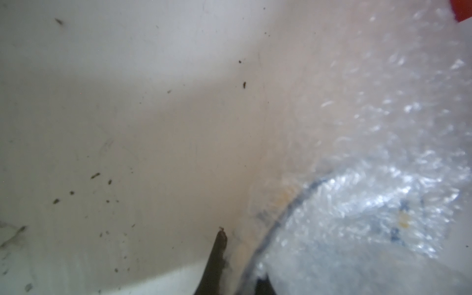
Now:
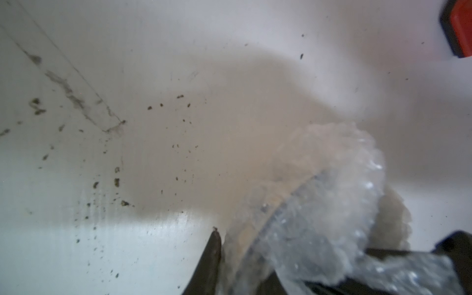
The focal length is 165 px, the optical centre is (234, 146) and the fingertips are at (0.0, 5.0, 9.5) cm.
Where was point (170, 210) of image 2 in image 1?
out of view
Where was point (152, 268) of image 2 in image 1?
out of view
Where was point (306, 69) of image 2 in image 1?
[255, 97]
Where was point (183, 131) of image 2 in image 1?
[111, 214]
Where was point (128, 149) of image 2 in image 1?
[39, 259]
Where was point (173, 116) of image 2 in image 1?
[91, 200]
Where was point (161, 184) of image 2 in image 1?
[96, 284]
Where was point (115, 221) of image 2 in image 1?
out of view
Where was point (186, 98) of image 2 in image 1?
[104, 175]
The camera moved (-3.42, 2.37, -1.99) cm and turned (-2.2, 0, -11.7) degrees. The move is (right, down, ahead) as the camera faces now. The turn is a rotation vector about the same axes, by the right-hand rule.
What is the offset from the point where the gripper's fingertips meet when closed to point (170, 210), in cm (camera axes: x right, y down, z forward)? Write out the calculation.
In image 1: out of view, so can't triangulate
Estimated depth ≈ 11.0 cm
Right of the camera ≈ -4.3 cm
Down from the camera ≈ 4.0 cm
From the fingertips = (right, down, depth) - fingertips = (-4.3, 4.0, 11.0) - (0.0, 5.0, 9.5) = (-4.3, -1.0, 1.5) cm
Would closing now pinch that exact spot? no
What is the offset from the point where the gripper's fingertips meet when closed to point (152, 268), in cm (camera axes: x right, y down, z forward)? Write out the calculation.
In image 1: out of view, so can't triangulate
Estimated depth ≈ 11.5 cm
Right of the camera ≈ -5.7 cm
Down from the camera ≈ 8.0 cm
From the fingertips = (right, down, depth) - fingertips = (-5.7, 8.0, 11.5) - (0.0, 5.0, 9.5) = (-5.7, 3.0, 2.0) cm
Would closing now pinch that exact spot? no
